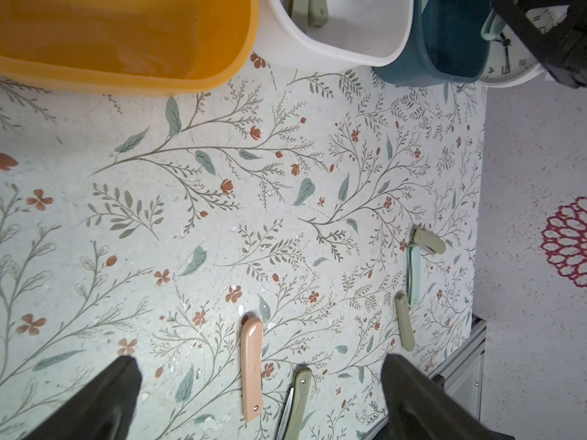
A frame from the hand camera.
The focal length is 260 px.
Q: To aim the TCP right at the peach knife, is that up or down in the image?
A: down
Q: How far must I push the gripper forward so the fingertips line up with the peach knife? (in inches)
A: 4.2
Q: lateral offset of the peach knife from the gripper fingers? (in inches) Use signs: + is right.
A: -0.6
